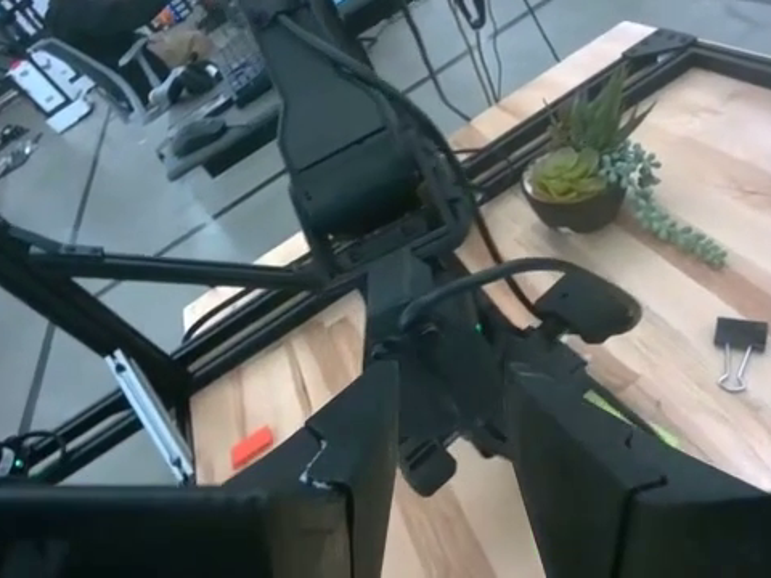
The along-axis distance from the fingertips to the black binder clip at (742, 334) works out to 254 millimeters.
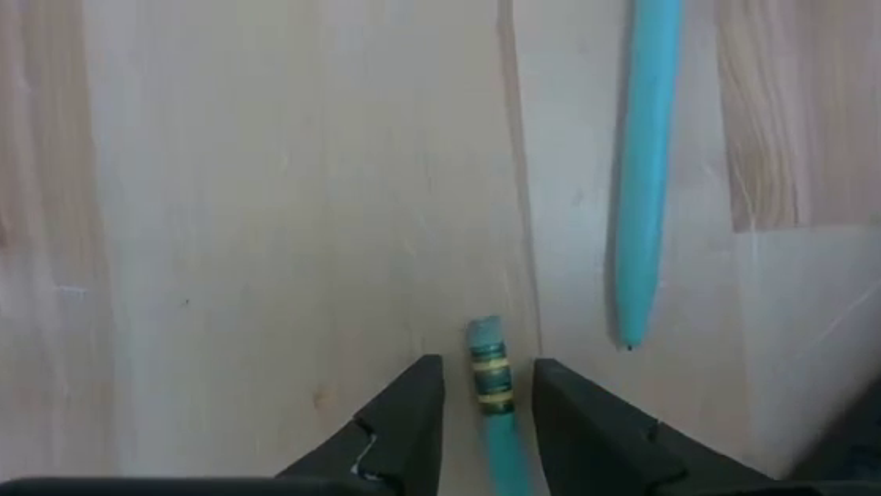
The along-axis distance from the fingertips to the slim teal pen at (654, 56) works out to 26 millimeters.
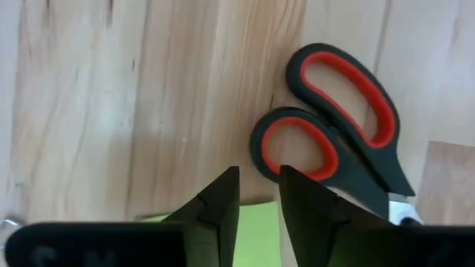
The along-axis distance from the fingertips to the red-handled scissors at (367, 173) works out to 17 millimeters.
